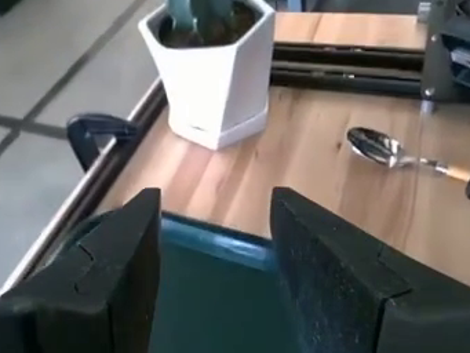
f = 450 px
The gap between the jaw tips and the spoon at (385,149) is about 15.6 inches.
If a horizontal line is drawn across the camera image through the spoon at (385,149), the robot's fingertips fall below it.
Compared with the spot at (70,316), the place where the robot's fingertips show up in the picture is higher.
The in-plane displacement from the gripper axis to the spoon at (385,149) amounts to 7.7 inches to the right and 4.5 inches down.
